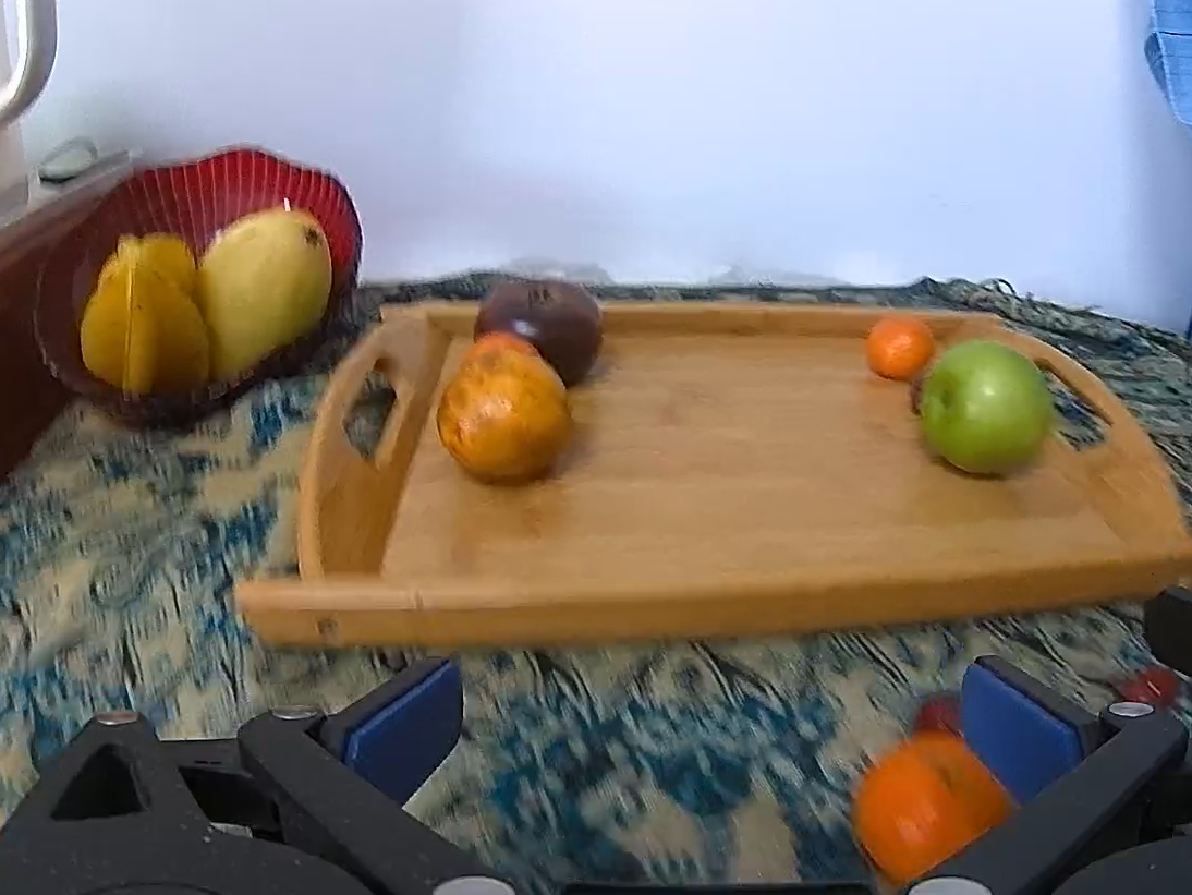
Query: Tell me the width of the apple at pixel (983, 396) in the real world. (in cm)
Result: 6.0 cm
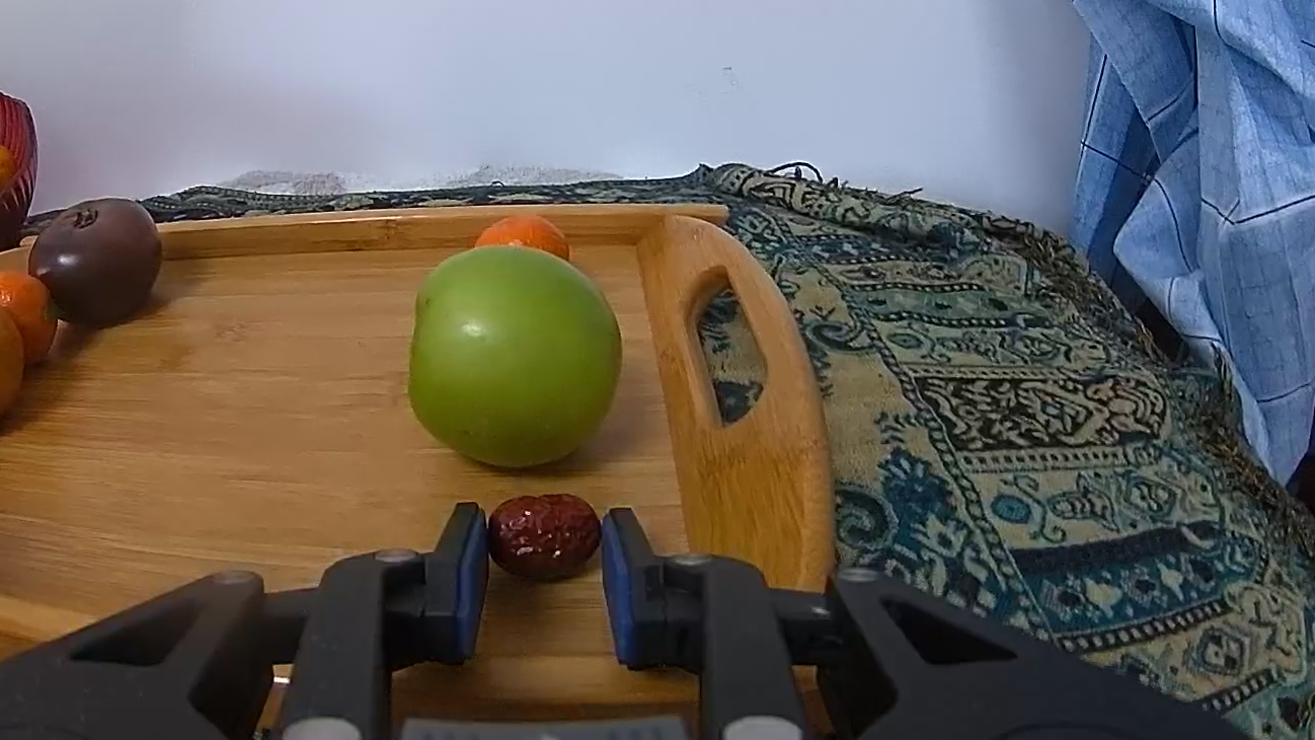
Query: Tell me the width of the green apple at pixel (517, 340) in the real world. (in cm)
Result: 5.3 cm
